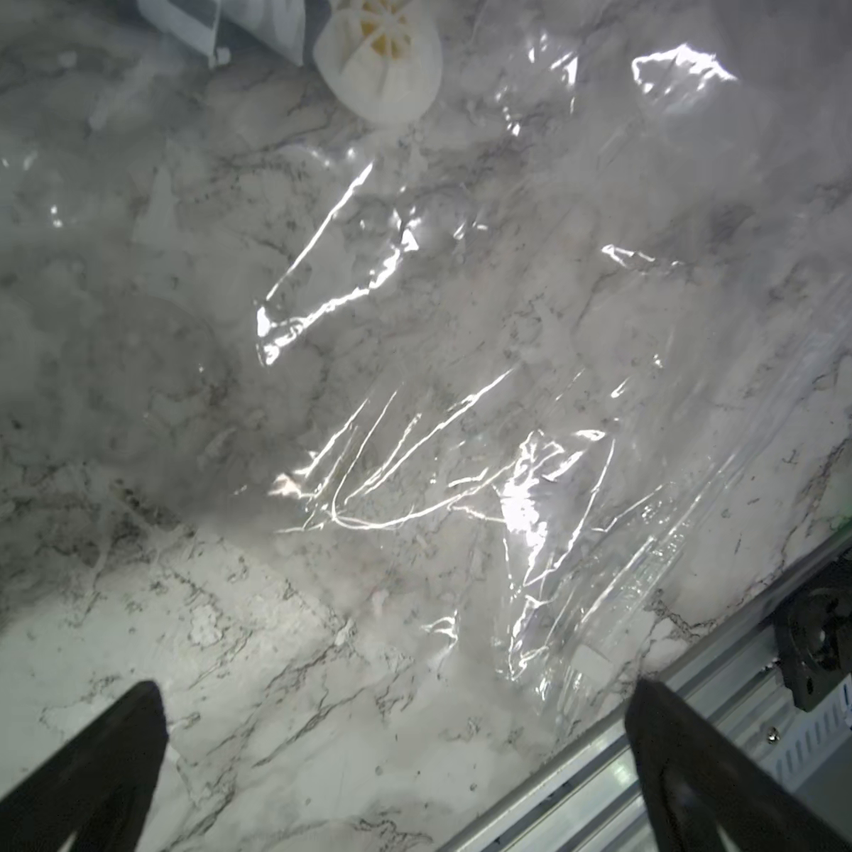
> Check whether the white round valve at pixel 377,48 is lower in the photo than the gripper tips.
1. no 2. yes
1. no
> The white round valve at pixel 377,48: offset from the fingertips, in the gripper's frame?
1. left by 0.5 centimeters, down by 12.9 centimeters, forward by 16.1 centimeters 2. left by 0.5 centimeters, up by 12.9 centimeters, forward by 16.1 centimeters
2. left by 0.5 centimeters, up by 12.9 centimeters, forward by 16.1 centimeters
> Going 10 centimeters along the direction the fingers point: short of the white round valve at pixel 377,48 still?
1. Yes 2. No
1. Yes
